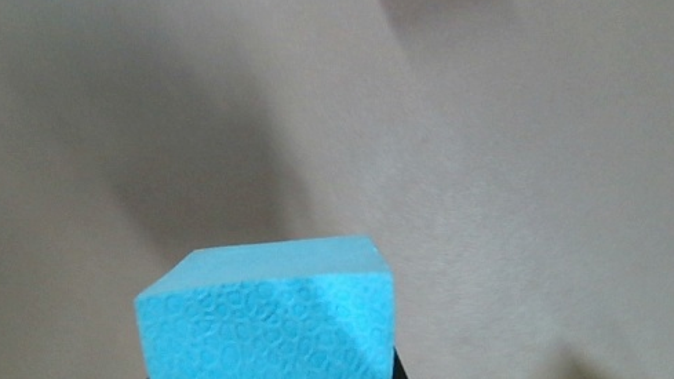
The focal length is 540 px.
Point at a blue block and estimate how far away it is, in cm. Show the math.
Pixel: (268, 339)
Edge pixels: (146, 364), (392, 364)
Size in pixels = 392 - 146 = 246 px
True size: about 5.4 cm
Depth = focal length * true size / size in pixels = 540 * 5.4 / 246 = 11.9 cm
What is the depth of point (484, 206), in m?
0.27
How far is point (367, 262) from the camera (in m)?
0.13
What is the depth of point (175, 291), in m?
0.11
